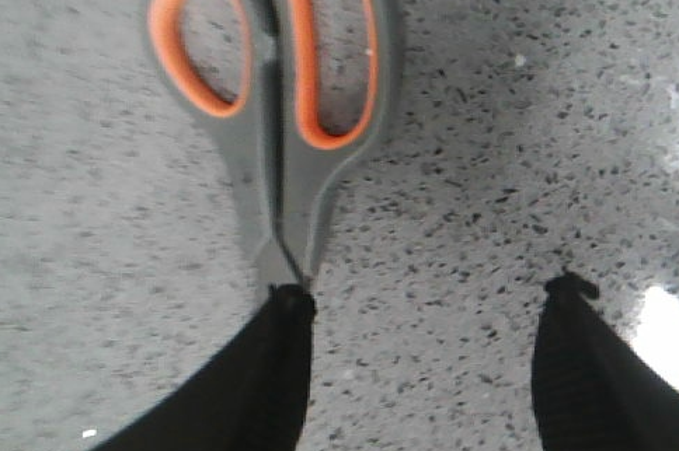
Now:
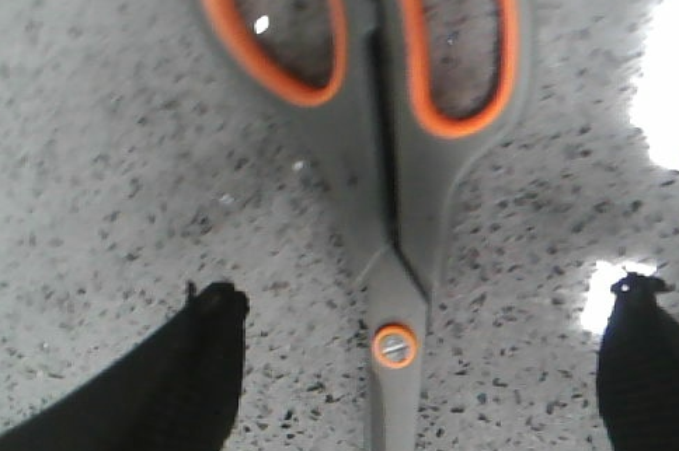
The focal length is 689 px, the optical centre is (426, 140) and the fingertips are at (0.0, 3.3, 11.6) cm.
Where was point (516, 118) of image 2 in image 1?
[377, 138]
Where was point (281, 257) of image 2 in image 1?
[198, 242]
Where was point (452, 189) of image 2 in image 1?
[323, 192]
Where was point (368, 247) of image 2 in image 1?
[256, 235]
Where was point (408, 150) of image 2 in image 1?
[292, 158]
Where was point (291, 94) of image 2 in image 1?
[209, 108]
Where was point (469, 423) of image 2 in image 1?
[334, 396]
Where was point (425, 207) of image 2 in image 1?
[302, 205]
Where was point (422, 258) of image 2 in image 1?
[299, 248]
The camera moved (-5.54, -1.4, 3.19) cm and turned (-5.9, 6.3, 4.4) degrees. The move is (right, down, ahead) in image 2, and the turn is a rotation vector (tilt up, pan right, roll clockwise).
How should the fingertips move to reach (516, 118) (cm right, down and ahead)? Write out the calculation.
Same point in image 1: (377, 138)
Lens distortion: small
Corrected for the turn = (377, 138) rotated by (5.9, -6.3, -4.4) degrees = (297, 73)
Disparity in x = 297 − 516 = -219 px
Pixels from centre = 297 − 426 = -129 px
Depth = (focal length × move right − pixels from centre × move ahead) / disparity = (689 × (-5.54) − (-129) × 3.19) / (-219) = (-3817.06 − (-411.51)) / (-219) = -3405.55 / (-219) = 15.6 cm
Right of the camera = (x − centre x) × depth / focal length = (516 − 426) × 15.6 / 689 = 2.0 cm
Down from the camera = (y − centre y) × depth / focal length = (118 − 140) × 15.6 / 689 = -0.5 cm
Offset = (right, down, depth) − fingertips = (2.0, -0.5, 15.6) − (0.0, 3.3, 11.6) = (2.0, -3.8, 4.0) cm
Is that point where the fingertips would close? no
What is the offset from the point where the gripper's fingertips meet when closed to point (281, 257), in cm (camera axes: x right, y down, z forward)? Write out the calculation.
Same point in image 1: (198, 242)
Lens distortion: small
Corrected for the turn = (198, 242) rotated by (5.9, -6.3, -4.4) degrees = (120, 194)
Disparity in x = 120 − 281 = -161 px
Pixels from centre = 120 − 426 = -306 px
Depth = (focal length × move right − pixels from centre × move ahead) / disparity = (689 × (-5.54) − (-306) × 3.19) / (-161) = (-3817.06 − (-976.14)) / (-161) = -2840.92 / (-161) = 17.6 cm
Right of the camera = (x − centre x) × depth / focal length = (281 − 426) × 17.6 / 689 = -3.7 cm
Down from the camera = (y − centre y) × depth / focal length = (257 − 140) × 17.6 / 689 = 3.0 cm
Offset = (right, down, depth) − fingertips = (-3.7, 3.0, 17.6) − (0.0, 3.3, 11.6) = (-3.7, -0.3, 6.0) cm
Is that point where the fingertips would close? no
